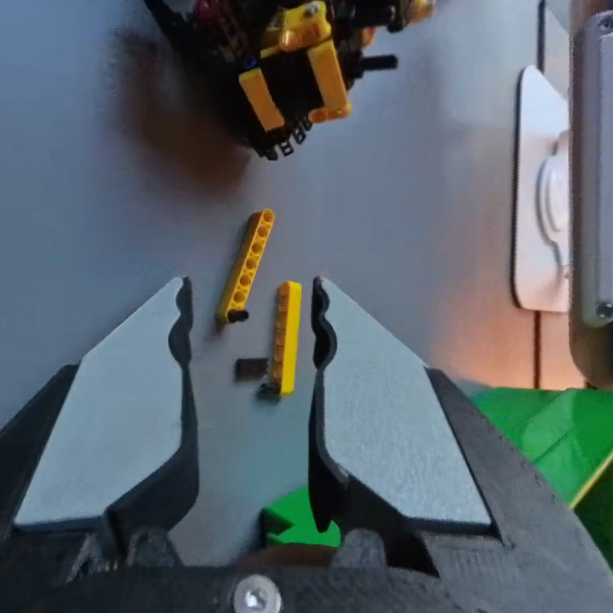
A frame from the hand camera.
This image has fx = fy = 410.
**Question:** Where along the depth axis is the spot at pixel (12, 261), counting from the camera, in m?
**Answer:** 0.118m

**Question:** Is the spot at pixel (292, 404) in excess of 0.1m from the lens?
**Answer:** yes

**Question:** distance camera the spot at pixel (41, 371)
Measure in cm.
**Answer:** 12.3cm

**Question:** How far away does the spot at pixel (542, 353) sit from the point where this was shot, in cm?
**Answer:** 46.2cm

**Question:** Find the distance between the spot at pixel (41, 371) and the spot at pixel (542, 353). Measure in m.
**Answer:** 0.472m

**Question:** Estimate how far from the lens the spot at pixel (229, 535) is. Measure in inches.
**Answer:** 6.9in

